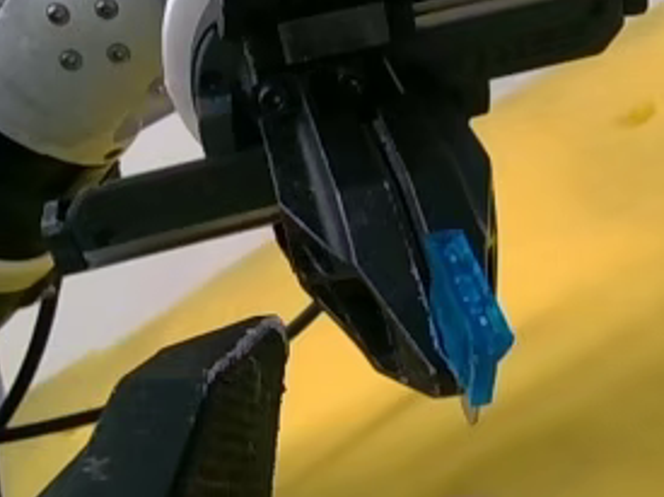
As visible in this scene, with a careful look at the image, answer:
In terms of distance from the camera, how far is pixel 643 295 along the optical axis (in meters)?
0.37

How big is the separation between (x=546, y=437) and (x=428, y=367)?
0.24m

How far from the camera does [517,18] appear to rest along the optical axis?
17.0cm

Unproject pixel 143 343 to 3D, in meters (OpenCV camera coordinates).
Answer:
(-0.090, 0.046, 0.472)

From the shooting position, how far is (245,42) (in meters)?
0.17

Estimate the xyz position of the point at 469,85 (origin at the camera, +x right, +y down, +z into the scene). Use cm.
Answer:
(2.5, -3.0, 17.4)

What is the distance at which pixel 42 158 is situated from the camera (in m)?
0.27

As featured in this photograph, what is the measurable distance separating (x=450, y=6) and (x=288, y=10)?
0.03 m

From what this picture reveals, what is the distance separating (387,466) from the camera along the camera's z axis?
359 millimetres

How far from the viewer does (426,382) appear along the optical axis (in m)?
0.12

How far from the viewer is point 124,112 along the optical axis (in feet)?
0.86

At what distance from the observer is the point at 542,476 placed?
0.33m

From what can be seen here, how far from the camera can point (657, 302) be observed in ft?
1.21

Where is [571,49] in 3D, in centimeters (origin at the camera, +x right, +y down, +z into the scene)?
(4.5, -3.8, 17.7)

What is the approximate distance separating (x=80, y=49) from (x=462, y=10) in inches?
4.54

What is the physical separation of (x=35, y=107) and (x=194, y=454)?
0.20m

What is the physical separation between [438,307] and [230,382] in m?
0.04

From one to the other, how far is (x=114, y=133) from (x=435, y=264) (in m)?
0.17
